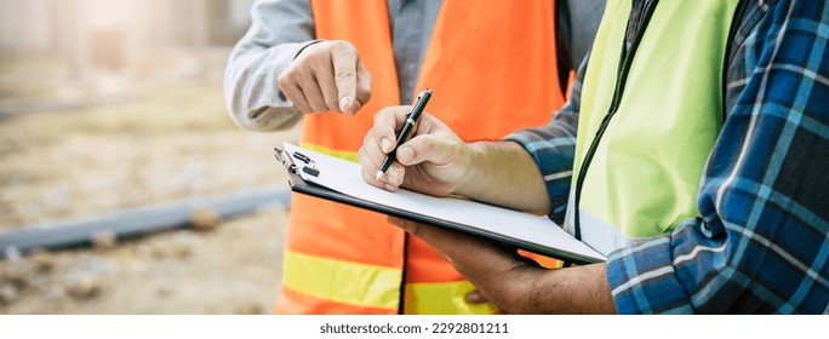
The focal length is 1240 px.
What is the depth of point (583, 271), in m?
1.038
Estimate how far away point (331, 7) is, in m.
1.374
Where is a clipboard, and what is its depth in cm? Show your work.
Location: (429, 208)
Opposite edges: (274, 155), (604, 257)
Apparent size = sqrt((604 - 274)^2 + (257 - 155)^2) = 345 px
Actual size: about 30.0 cm
Depth = focal length * actual size / apparent size = 1240 * 30.0 / 345 = 107.8 cm
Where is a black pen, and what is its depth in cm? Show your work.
Location: (406, 128)
Opposite edges: (377, 179), (428, 88)
Apparent size = sqrt((428 - 377)^2 + (179 - 88)^2) = 104 px
Actual size: about 9.5 cm
Depth = focal length * actual size / apparent size = 1240 * 9.5 / 104 = 113.3 cm
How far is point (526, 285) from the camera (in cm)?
108.0
